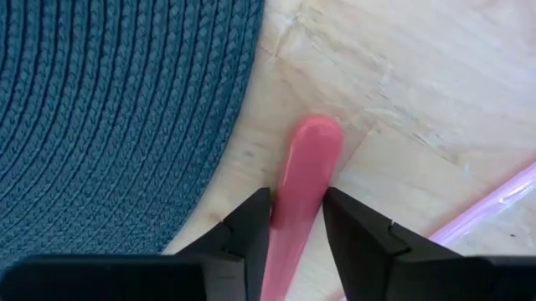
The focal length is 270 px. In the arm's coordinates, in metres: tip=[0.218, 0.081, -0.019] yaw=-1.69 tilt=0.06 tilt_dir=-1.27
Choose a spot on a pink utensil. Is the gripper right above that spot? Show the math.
Pink utensil: pixel (306, 158)
Going straight down, the gripper lands at: (295, 198)
Error right in the picture ≈ 0.003 m
Error up in the picture ≈ 0.019 m
Picture right, in the arm's axes = (cos(yaw), sin(yaw)) = (cos(-1.69), sin(-1.69)) = (-0.119, -0.993)
Picture up, in the arm's axes = (-sin(yaw), cos(yaw)) = (0.993, -0.119)
Move = error right * picture right + error up * picture up = 0.003 * (-0.119, -0.993) + 0.019 * (0.993, -0.119) = (0.019, -0.005) m
Target = tip + move = (0.218, 0.081) + (0.019, -0.005) = (0.237, 0.076) m
Distance to move = sqrt(0.019^2 + (-0.005)^2) = 0.01965 m
Lined up (within 0.02 m)? 0.01965 < 0.02, so yes
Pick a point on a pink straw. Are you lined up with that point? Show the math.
Pink straw: pixel (485, 209)
Going straight down, the gripper lands at: (295, 198)
Error right in the picture ≈ 0.075 m
Error up in the picture ≈ -0.003 m
Picture right, in the arm's axes = (cos(yaw), sin(yaw)) = (cos(-1.69), sin(-1.69)) = (-0.119, -0.993)
Picture up, in the arm's axes = (-sin(yaw), cos(yaw)) = (0.993, -0.119)
Move = error right * picture right + error up * picture up = 0.075 * (-0.119, -0.993) + (-0.003) * (0.993, -0.119) = (-0.012, -0.074) m
Target = tip + move = (0.218, 0.081) + (-0.012, -0.074) = (0.206, 0.007) m
Distance to move = sqrt((-0.012)^2 + (-0.074)^2) = 0.075 m
Lined up (within 0.02 m)? 0.075 >= 0.02, so no
